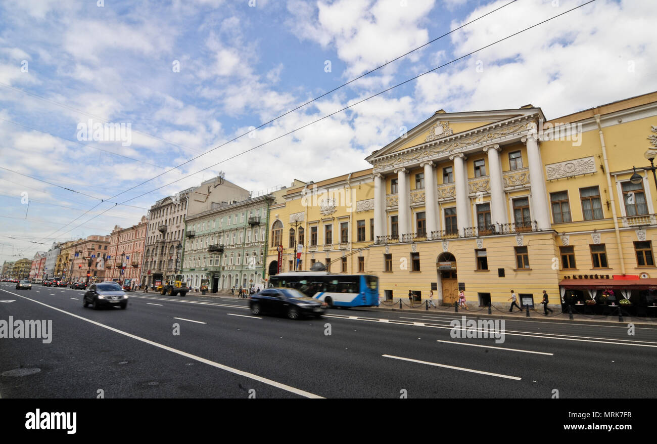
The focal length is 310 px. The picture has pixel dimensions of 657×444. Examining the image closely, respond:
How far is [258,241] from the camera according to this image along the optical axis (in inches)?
1799

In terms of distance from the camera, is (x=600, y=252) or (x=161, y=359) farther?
(x=600, y=252)

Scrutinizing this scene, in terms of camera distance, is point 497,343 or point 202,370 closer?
point 202,370

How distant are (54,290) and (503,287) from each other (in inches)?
2078

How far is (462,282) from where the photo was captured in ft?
84.8

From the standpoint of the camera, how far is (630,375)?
5977 mm

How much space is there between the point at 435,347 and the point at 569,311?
15.4 m

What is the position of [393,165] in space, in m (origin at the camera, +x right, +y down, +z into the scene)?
(6.99, -6.07, 32.94)

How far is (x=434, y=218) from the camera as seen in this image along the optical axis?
2933 centimetres

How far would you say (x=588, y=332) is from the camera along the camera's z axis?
12.4 metres

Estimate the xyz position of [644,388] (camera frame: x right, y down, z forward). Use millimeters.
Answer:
(5397, 2843, 5223)

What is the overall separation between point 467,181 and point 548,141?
6.71m

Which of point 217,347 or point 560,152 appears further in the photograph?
point 560,152

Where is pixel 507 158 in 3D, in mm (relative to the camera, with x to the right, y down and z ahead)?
(15814, -5599, 27000)

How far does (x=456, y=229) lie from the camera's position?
28.5m

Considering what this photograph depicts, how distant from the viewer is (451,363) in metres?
6.61

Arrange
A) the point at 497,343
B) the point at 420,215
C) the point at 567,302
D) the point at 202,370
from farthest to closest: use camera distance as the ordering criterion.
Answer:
the point at 420,215 → the point at 567,302 → the point at 497,343 → the point at 202,370

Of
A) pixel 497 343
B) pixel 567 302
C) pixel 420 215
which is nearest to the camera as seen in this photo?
pixel 497 343

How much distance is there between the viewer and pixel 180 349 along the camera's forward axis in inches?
292

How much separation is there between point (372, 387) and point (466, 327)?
381 inches

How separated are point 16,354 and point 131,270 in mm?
81554

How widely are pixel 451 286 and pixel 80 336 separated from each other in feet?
85.9

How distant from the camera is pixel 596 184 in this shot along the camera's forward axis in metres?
22.5
